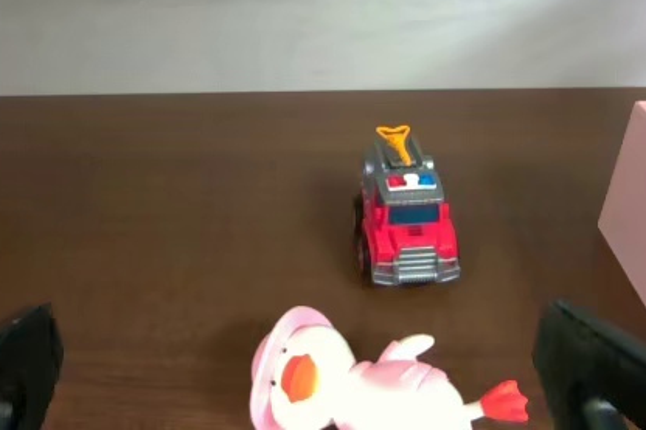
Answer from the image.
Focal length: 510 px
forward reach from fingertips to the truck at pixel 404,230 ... 20 centimeters
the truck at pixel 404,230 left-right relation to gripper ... right
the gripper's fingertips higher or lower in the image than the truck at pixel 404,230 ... lower
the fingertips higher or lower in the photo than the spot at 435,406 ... higher
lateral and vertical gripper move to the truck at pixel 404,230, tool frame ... right 7 centimeters, down 12 centimeters
